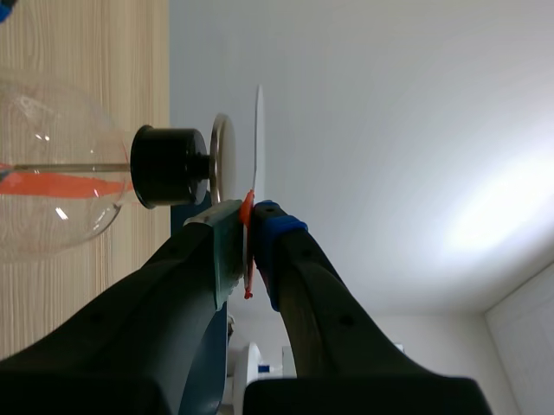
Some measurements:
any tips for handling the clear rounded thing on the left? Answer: Gently, it looks fragile.
Could you estimate how far the metal disc at (222, 158) is from the camera? Answer: Around 0.137 metres
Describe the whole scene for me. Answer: A dark two-fingered gripper with blue and orange wrapping near its tips reaches in from the bottom of the frame. To its left, a clear rounded vessel with a black cap sits against a light wood-grain surface. A plain pale wall or ceiling with a bright glow fills the right side.
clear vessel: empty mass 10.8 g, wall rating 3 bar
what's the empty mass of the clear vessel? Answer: The clear vessel's empty mass is 10.8 g.
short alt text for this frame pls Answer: Gripper near clear vessel with black cap
